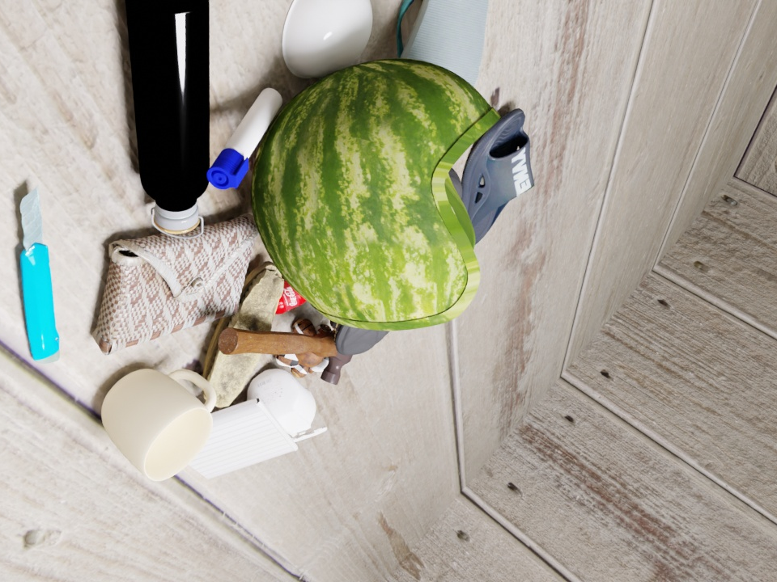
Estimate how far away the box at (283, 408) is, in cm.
108.1
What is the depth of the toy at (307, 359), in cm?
106.4
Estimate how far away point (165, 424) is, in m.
0.765
